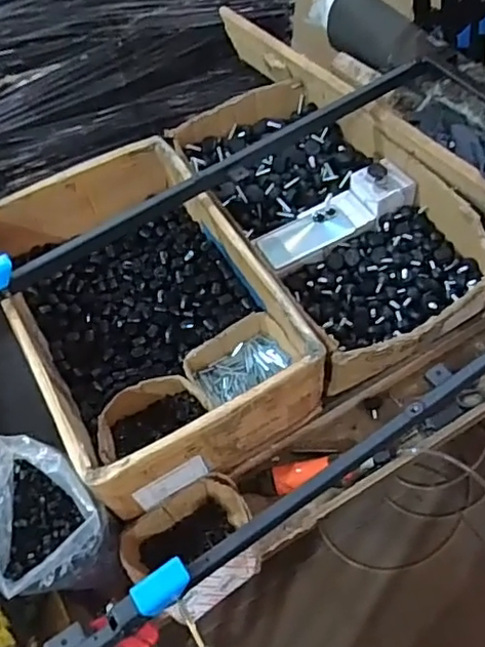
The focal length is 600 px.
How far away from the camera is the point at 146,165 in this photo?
3.477 ft

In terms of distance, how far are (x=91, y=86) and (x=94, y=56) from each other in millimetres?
81

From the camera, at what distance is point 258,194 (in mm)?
1088

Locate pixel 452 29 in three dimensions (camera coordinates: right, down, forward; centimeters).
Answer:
(40.6, -56.8, 114.2)

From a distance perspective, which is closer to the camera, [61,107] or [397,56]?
[397,56]

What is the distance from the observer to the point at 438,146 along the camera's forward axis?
96.6 centimetres

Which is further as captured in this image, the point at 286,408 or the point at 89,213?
the point at 89,213

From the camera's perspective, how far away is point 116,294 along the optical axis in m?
1.06

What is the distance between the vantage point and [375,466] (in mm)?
886

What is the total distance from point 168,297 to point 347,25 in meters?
0.69

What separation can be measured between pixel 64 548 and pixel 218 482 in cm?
22.6

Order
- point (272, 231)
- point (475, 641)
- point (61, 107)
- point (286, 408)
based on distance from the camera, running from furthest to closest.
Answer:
point (61, 107) → point (475, 641) → point (272, 231) → point (286, 408)

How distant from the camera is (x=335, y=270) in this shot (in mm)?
998

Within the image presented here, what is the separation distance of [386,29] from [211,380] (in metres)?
0.77

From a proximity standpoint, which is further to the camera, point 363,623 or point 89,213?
point 363,623

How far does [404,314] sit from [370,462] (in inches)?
9.34

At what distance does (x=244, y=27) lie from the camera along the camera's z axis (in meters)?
1.21

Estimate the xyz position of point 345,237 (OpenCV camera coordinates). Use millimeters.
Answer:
(176, -148, 1025)

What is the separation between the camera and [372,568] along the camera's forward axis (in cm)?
142.5

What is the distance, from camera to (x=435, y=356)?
0.98m

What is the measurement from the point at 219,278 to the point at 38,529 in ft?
1.52

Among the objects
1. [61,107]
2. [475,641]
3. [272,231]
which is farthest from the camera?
[61,107]

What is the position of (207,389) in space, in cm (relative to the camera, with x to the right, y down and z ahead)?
(-5.3, 10.0, 91.6)
